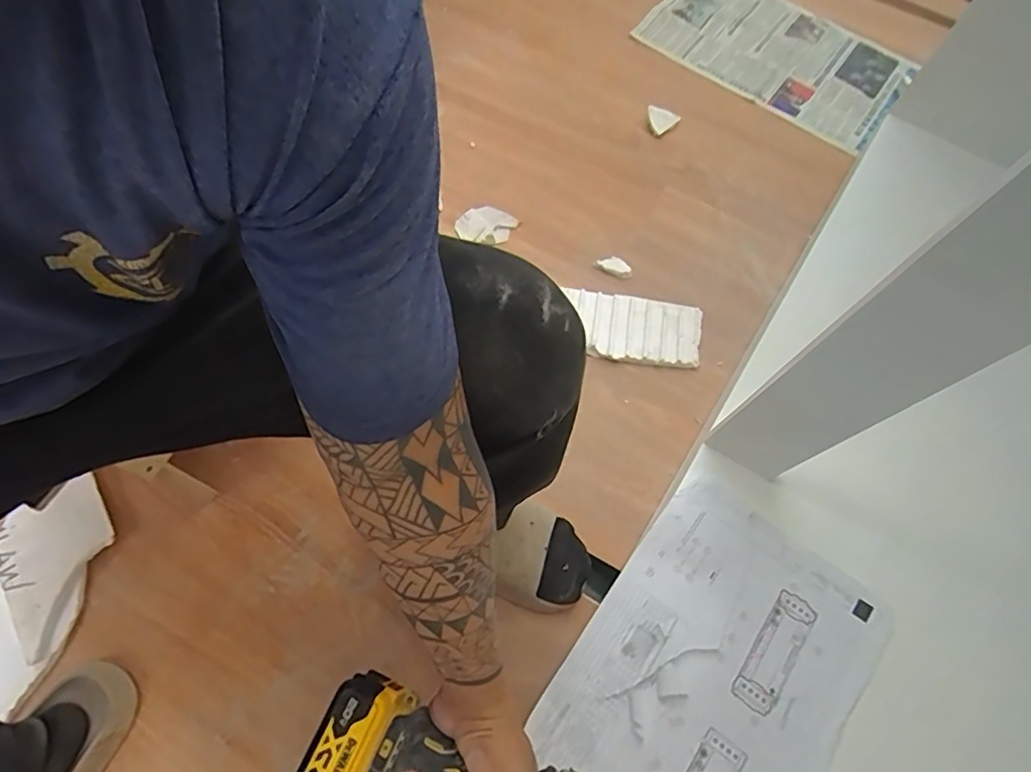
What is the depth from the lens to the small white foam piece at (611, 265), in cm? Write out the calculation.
Opposite edges: (596, 260), (631, 273)
Actual span across the line of sight ≈ 6.1 cm
Span in pixels = √((631 - 596)² + (273 - 260)²) = 37 px
Focal length ≈ 590 px
Depth = focal length × actual span / span in pixels = 590 × 6.1 / 37 = 97.3 cm
